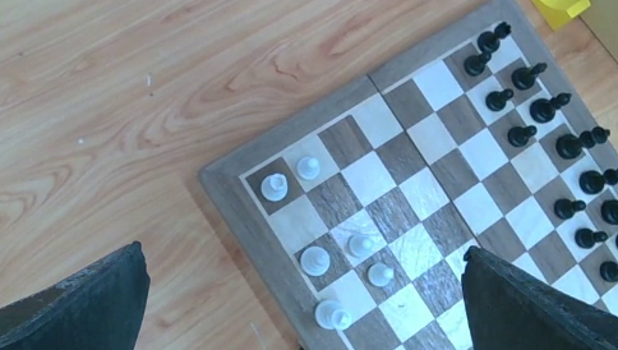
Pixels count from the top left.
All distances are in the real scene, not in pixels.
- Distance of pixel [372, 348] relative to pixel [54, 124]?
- about 26.9 cm
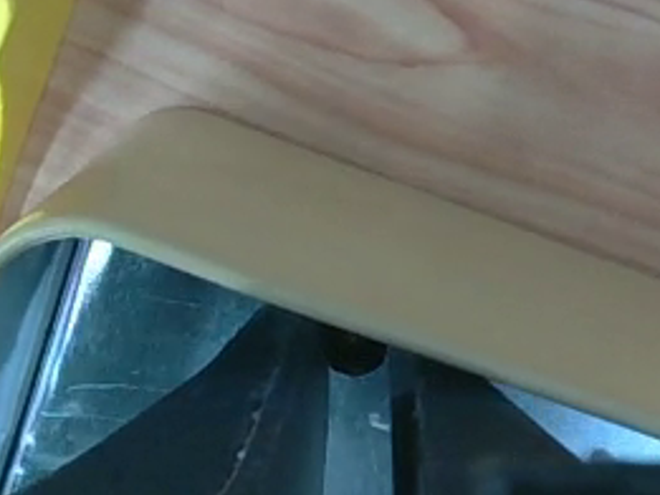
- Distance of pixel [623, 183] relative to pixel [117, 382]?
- about 7.1 cm
